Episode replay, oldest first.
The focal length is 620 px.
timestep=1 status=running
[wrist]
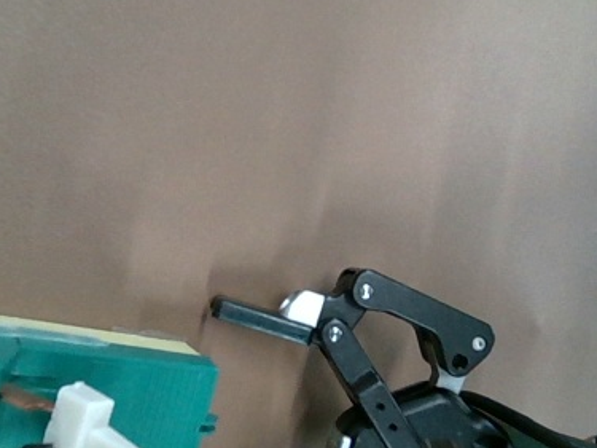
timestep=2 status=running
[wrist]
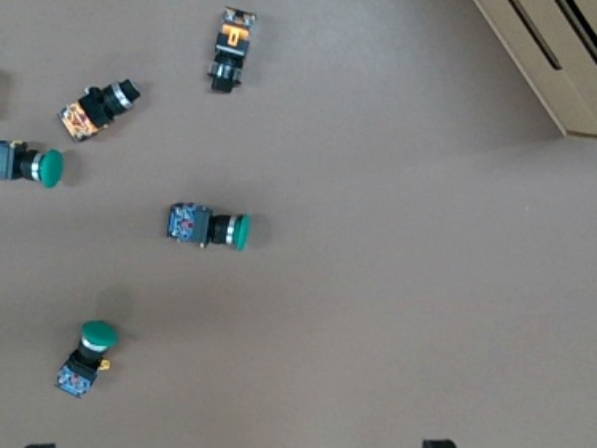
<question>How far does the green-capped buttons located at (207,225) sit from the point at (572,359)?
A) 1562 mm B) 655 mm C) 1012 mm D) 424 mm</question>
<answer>D</answer>
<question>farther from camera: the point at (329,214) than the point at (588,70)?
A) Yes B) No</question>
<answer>A</answer>
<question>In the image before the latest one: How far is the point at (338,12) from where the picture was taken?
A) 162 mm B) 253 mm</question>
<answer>B</answer>
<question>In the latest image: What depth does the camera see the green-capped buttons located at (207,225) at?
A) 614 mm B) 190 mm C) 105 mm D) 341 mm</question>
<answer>A</answer>
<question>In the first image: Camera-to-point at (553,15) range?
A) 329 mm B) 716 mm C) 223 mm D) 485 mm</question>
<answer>A</answer>
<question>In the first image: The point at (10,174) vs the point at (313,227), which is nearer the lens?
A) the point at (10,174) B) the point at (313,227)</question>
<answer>A</answer>
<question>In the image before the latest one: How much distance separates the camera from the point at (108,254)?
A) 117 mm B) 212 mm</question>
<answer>B</answer>
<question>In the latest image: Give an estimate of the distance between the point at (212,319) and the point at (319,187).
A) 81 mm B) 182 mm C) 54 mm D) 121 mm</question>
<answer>B</answer>
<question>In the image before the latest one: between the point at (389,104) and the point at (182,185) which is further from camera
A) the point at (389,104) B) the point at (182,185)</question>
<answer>A</answer>
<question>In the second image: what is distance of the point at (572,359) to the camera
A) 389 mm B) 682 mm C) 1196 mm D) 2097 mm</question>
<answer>B</answer>
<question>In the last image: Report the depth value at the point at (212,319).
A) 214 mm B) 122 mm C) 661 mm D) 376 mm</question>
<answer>C</answer>
